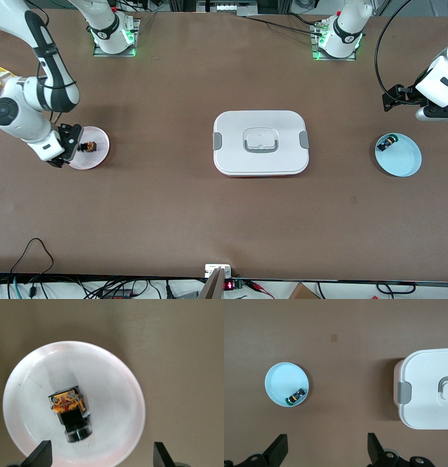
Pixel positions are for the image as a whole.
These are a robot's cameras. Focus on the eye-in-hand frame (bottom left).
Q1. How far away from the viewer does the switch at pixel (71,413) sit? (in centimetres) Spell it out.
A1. Twenty-one centimetres.

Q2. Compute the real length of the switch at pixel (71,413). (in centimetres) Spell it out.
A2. Six centimetres.

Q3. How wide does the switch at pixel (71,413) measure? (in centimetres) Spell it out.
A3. Four centimetres.

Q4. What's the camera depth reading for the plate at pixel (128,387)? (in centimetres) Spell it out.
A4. Twenty-three centimetres.

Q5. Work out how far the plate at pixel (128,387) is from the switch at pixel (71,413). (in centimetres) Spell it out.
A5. Eight centimetres.

